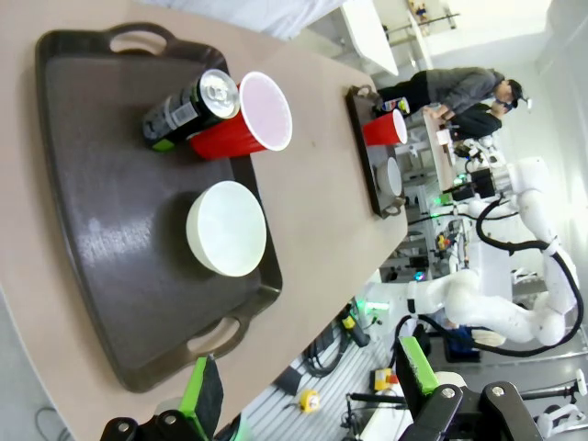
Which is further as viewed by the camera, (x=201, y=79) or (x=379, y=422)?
(x=379, y=422)

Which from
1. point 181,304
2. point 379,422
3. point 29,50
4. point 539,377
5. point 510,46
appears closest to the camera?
point 29,50

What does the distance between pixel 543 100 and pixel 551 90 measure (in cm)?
21.0

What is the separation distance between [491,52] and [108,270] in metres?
4.718

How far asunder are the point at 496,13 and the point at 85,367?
448.1 cm

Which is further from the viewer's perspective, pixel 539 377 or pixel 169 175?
pixel 539 377

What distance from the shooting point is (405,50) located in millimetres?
3756

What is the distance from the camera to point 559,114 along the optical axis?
10.929ft

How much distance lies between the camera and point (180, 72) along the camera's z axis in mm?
406

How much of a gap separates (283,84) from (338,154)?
0.771ft

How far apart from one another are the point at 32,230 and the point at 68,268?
2.02 inches

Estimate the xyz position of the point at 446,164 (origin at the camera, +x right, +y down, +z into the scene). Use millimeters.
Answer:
(1210, -482, 2434)

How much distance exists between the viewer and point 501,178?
31.25 inches

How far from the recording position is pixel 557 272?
0.715 meters

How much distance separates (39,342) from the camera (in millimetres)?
225

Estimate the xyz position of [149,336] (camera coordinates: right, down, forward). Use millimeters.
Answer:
(-158, 121, 328)

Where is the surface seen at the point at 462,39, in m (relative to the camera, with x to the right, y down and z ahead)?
(2.035, -2.238, 3.221)

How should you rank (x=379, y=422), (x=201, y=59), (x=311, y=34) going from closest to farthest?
(x=201, y=59)
(x=379, y=422)
(x=311, y=34)

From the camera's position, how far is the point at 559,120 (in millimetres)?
3372

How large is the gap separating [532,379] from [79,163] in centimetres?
365.9

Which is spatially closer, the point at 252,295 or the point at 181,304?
the point at 181,304

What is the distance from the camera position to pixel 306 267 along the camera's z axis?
60.4cm

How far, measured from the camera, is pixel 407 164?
3.075 m
